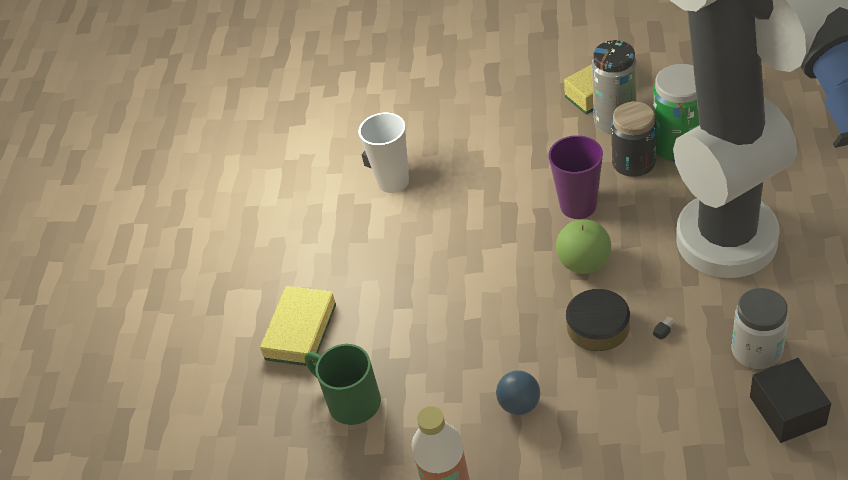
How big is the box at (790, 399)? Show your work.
Real size ≈ 8.7 cm
Endpoints: (769, 368), (810, 430)
Apparent size = √((810 - 769)² + (430 - 368)²) = 74 px
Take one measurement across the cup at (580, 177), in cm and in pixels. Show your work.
Real size ≈ 6.5 cm
Endpoints: (553, 177), (599, 177)
Apparent size = 599 - 553 = 46 px
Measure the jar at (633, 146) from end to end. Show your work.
Real size ≈ 11.2 cm
Endpoints: (633, 102), (633, 176)
Apparent size = 176 - 102 = 74 px
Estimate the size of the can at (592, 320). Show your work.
Real size ≈ 8.3 cm
Endpoints: (566, 320), (629, 320)
Apparent size = 629 - 566 = 63 px
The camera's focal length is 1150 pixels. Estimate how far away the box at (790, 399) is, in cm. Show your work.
Distance = focal length · real size / apparent size = 1150 · 8.7 / 74 = 135.2 cm
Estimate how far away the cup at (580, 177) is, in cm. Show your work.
Distance = focal length · real size / apparent size = 1150 · 6.5 / 46 = 162.5 cm
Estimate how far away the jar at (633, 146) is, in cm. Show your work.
Distance = focal length · real size / apparent size = 1150 · 11.2 / 74 = 174.1 cm
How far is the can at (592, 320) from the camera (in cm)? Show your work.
Distance = focal length · real size / apparent size = 1150 · 8.3 / 63 = 151.5 cm
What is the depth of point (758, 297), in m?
1.44
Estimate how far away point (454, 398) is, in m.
1.52
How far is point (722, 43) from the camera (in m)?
1.36
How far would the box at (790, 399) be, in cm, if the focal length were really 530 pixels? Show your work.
Distance = focal length · real size / apparent size = 530 · 8.7 / 74 = 62.3 cm
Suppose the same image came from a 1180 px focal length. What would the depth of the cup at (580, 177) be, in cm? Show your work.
Distance = focal length · real size / apparent size = 1180 · 6.5 / 46 = 166.7 cm
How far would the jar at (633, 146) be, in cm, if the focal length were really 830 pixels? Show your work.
Distance = focal length · real size / apparent size = 830 · 11.2 / 74 = 125.6 cm
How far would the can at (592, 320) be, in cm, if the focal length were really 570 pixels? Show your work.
Distance = focal length · real size / apparent size = 570 · 8.3 / 63 = 75.1 cm
